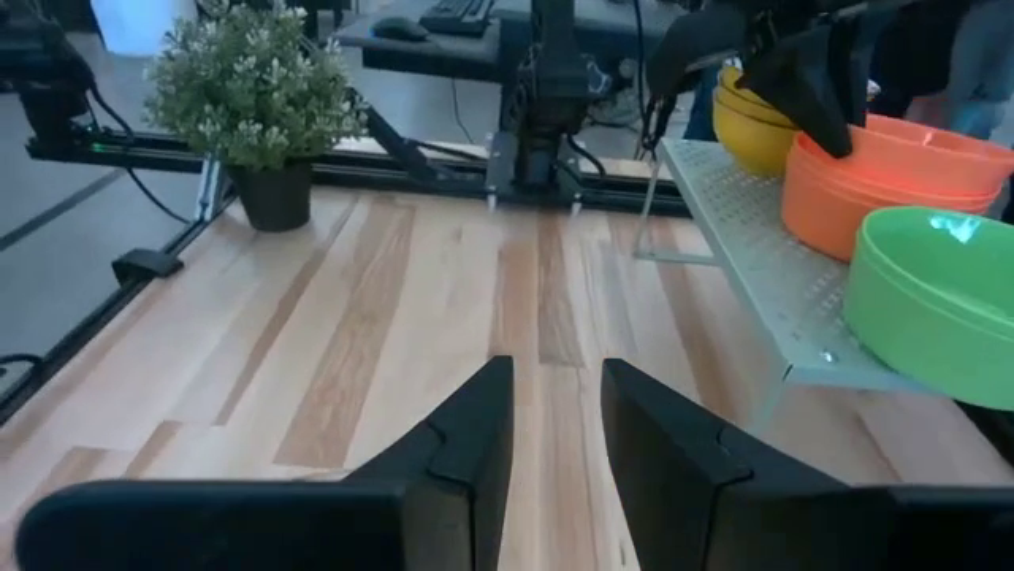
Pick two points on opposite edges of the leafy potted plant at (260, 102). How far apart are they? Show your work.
Actual span ≈ 13.7 cm
Edges: (209, 153), (315, 48)
Span in pixels = √((315 − 209)² + (153 − 48)²) = 149 px
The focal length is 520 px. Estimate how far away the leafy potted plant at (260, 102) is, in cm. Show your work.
Distance from the camera = focal length × actual span / span in pixels = 520 × 13.7 / 149 = 47.8 cm
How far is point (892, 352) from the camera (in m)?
0.26
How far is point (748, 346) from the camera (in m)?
0.47
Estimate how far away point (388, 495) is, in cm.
3.5
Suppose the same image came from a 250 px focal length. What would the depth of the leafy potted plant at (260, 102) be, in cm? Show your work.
Distance from the camera = focal length × actual span / span in pixels = 250 × 13.7 / 149 = 23.0 cm
